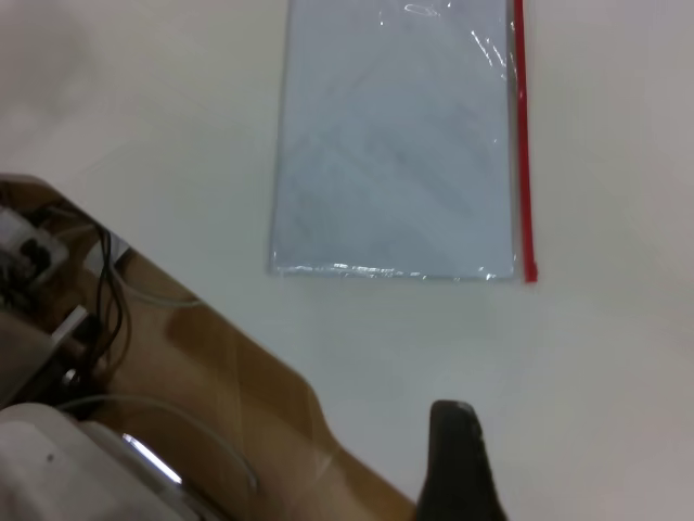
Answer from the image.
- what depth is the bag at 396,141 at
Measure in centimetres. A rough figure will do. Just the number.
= 62
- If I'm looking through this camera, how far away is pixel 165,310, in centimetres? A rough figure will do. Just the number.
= 148
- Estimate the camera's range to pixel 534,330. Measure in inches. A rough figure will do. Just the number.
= 22
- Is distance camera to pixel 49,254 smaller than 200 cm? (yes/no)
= yes
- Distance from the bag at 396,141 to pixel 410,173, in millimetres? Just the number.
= 35
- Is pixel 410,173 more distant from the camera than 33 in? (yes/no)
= no
